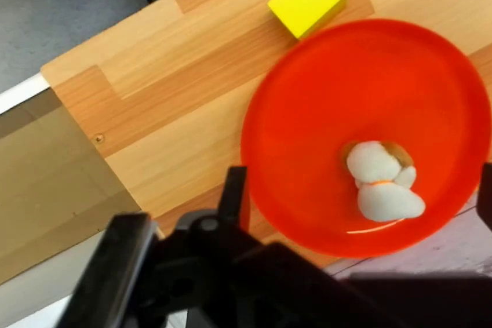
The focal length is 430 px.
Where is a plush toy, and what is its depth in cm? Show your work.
Pixel: (379, 166)
Endpoints: (373, 140), (394, 219)
Size in the image = sqrt((394 - 373)^2 + (219 - 140)^2) = 82 px
Real size: about 5.7 cm
Distance = focal length * real size / size in the image = 430 * 5.7 / 82 = 29.9 cm
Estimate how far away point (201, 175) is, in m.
0.329
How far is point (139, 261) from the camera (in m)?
0.093
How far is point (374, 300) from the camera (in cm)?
8.2
